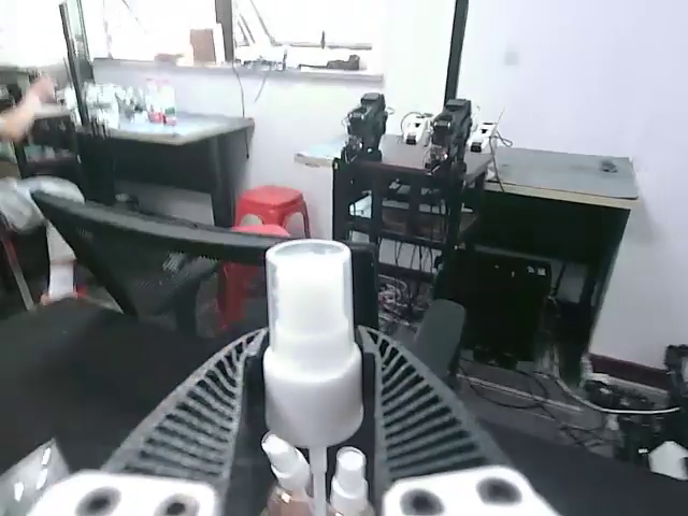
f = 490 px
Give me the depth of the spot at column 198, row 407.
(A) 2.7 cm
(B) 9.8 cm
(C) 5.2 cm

B

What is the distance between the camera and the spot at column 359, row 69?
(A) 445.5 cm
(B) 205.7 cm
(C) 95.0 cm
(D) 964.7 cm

B

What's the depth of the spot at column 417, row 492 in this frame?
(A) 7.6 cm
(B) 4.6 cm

A

